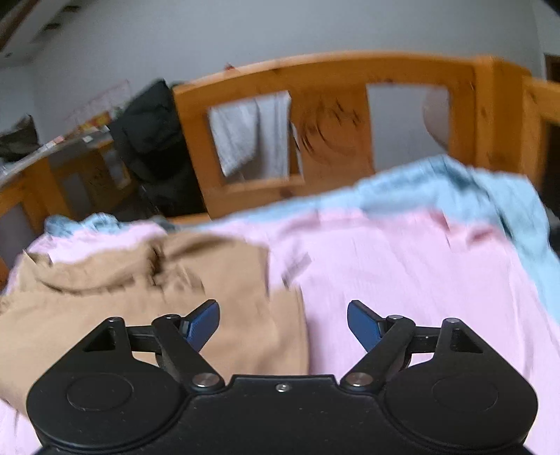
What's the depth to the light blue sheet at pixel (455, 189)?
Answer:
345 millimeters
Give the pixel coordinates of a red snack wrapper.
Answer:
No red snack wrapper in this image
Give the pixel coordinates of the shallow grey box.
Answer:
Not in frame
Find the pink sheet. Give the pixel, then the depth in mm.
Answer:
(403, 266), 282 millimeters
